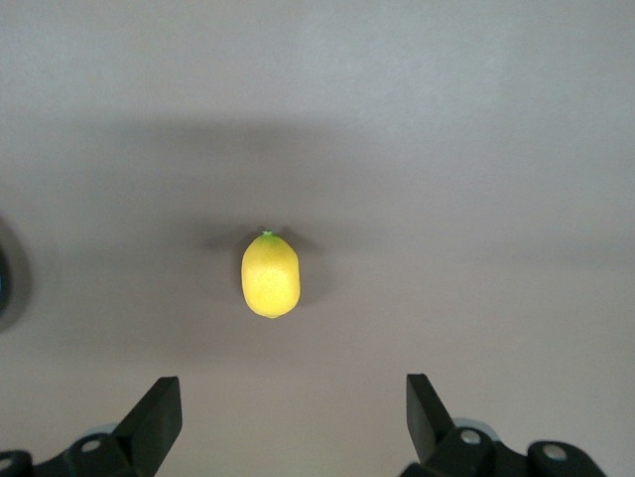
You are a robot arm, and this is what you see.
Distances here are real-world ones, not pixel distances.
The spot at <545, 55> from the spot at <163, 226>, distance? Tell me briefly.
Looks like 407 mm.
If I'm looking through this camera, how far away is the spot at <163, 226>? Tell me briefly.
Approximately 407 mm.
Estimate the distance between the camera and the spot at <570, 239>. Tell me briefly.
406 mm, roughly.
